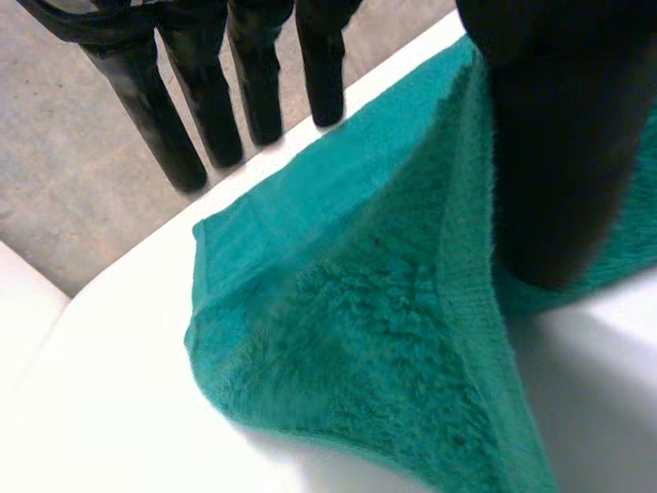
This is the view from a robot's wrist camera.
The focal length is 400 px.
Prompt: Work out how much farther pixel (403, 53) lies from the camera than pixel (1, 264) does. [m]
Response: 0.098

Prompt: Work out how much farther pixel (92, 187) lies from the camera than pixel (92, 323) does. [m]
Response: 0.153

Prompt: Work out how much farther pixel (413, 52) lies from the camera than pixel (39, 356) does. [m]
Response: 0.152

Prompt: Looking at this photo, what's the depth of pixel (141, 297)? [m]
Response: 0.390

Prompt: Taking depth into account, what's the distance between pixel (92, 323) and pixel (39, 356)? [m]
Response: 0.088

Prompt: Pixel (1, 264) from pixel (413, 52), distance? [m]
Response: 0.628

